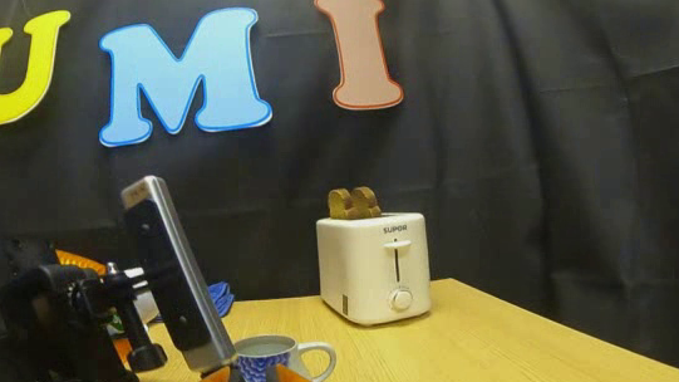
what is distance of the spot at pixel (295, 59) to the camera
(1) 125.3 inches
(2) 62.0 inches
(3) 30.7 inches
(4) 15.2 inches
3
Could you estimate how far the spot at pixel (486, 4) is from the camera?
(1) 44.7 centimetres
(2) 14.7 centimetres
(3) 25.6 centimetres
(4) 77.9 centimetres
4
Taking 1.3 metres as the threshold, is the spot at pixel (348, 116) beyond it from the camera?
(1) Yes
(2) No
2
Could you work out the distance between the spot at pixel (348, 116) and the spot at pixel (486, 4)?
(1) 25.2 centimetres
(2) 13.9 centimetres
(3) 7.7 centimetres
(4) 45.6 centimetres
4
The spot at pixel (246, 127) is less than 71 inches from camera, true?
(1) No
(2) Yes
2
